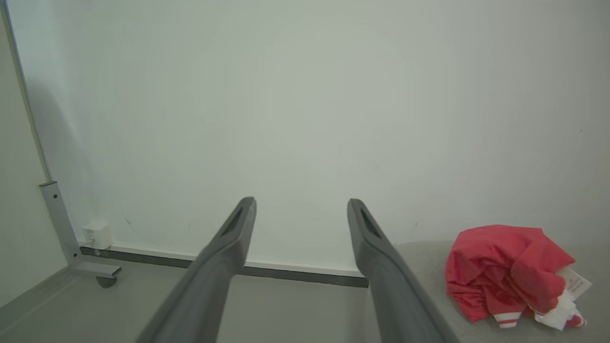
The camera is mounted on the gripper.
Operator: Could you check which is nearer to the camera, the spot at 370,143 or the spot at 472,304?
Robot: The spot at 472,304.
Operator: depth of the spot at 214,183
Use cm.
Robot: 77.1 cm.
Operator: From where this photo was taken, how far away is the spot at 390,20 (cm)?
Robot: 55.2 cm.
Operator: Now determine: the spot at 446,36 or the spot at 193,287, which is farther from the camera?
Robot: The spot at 446,36.
